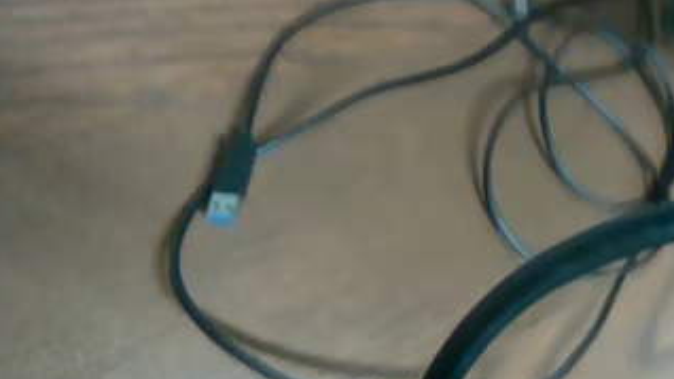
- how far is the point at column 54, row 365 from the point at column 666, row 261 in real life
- around 350 mm
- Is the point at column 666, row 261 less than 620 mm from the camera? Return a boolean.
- true
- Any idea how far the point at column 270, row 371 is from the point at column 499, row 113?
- around 202 mm
